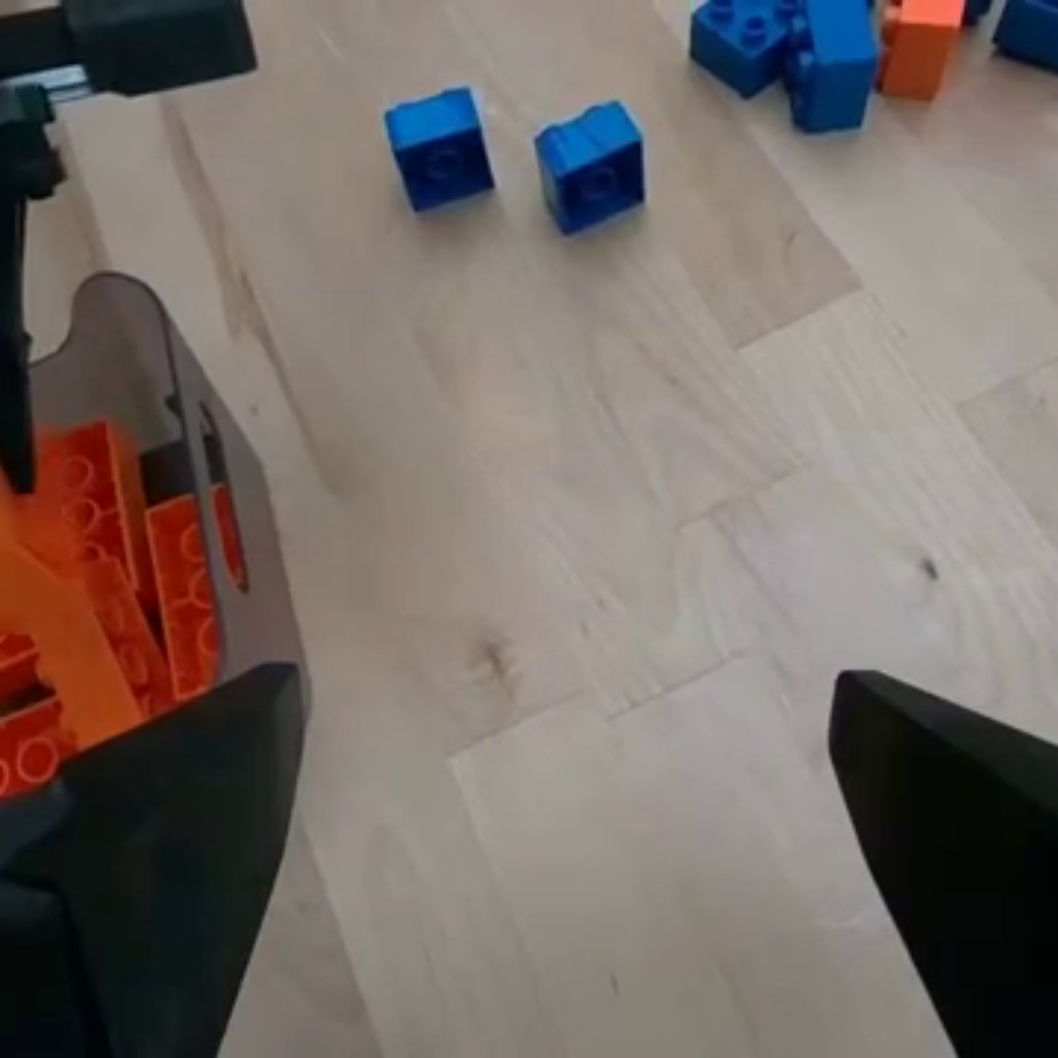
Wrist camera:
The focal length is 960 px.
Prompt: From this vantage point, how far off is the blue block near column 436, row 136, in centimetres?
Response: ~32 cm

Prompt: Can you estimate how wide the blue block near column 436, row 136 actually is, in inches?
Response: ~1 in

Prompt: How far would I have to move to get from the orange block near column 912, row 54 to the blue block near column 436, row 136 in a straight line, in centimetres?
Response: ~16 cm

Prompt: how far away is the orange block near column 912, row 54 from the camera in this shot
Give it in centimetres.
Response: ~32 cm

